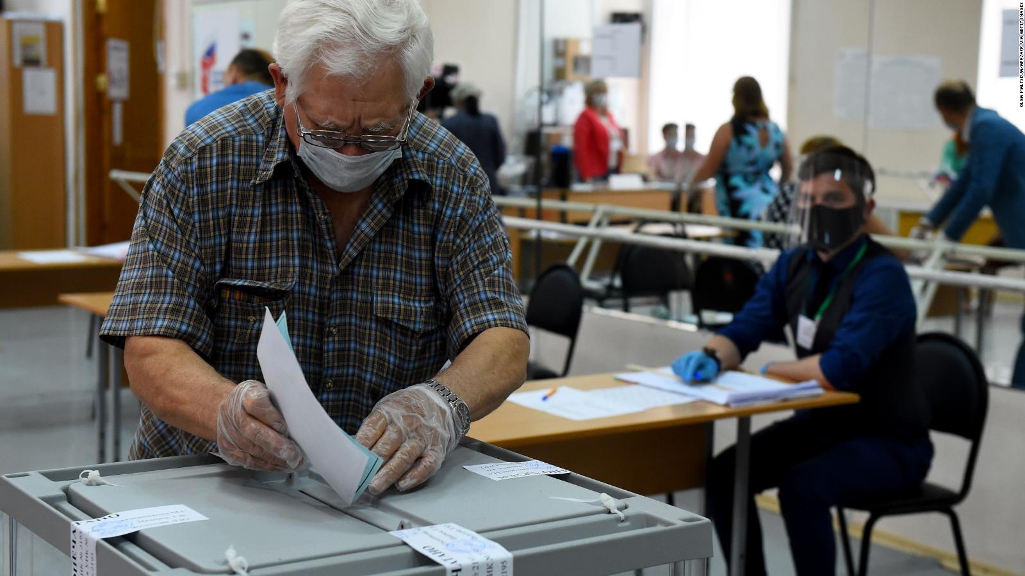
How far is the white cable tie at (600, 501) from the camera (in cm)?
128.1
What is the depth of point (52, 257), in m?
5.223
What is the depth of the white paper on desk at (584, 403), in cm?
284.2
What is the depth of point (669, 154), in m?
5.172
